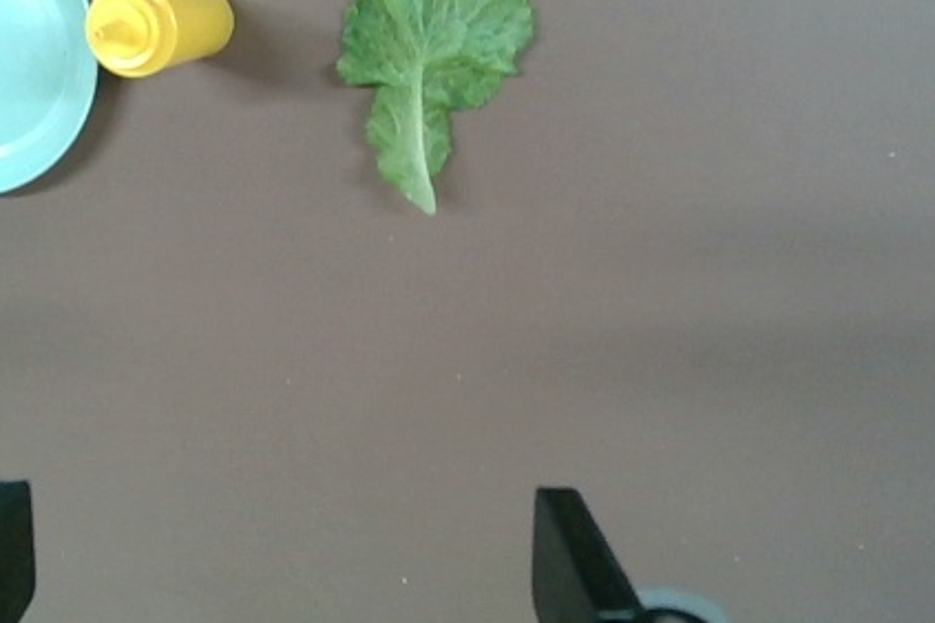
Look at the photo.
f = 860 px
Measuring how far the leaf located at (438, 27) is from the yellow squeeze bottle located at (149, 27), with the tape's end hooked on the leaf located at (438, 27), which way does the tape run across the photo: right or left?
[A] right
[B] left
[B]
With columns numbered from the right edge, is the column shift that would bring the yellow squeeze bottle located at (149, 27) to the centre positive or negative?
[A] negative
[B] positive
[A]
